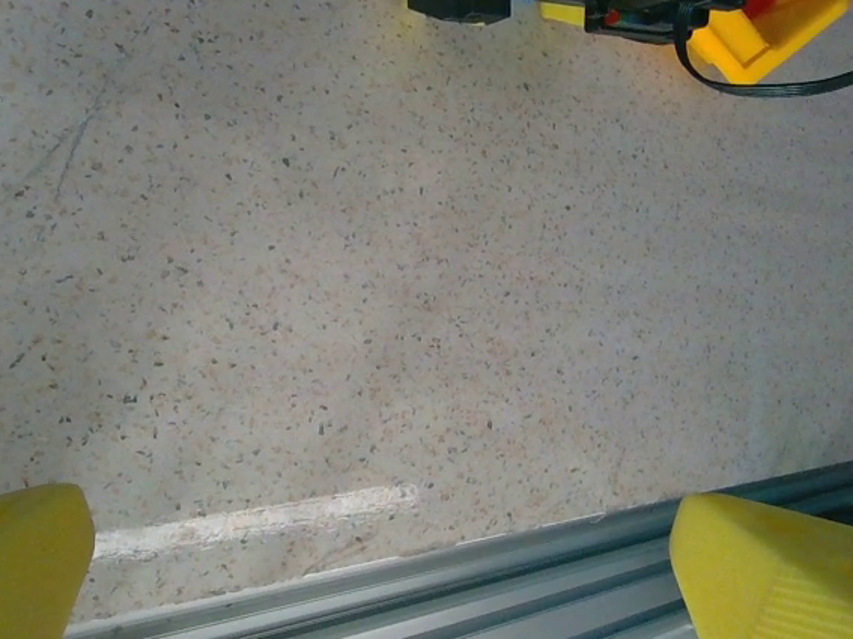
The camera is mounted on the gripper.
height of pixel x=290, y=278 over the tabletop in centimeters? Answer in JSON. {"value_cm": 0.0}
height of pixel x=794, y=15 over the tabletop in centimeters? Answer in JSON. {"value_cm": 5.3}
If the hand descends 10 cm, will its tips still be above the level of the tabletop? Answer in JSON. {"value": true}
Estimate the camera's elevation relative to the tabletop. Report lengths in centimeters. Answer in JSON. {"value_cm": 25.3}
